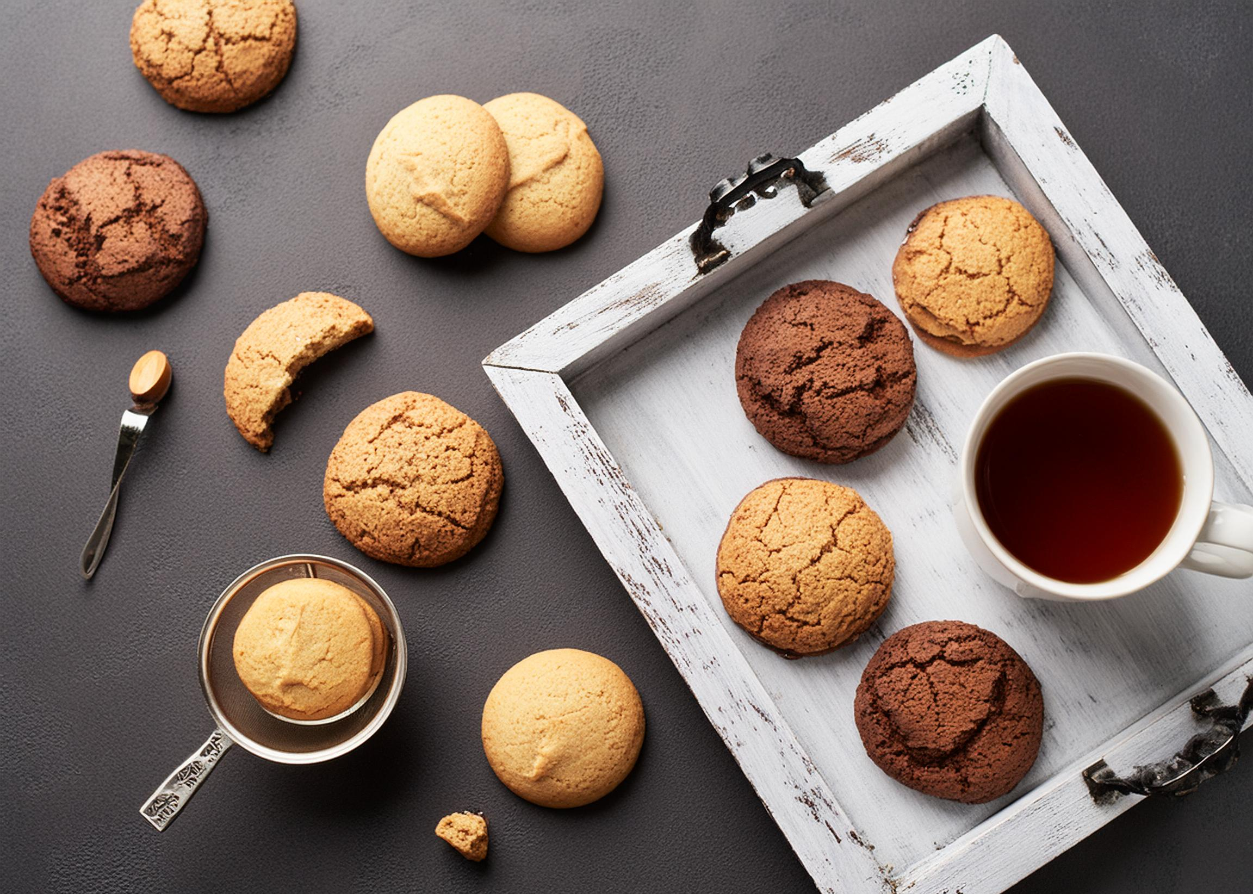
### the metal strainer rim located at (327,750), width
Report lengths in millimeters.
71 millimeters.

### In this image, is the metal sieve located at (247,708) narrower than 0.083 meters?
Yes.

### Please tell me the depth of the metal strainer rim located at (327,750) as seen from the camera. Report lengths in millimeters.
403 millimeters.

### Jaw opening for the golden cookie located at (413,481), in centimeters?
6.1 centimeters.

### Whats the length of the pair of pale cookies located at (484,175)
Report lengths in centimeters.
8.6 centimeters.

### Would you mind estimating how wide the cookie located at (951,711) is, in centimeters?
6.2 centimeters.

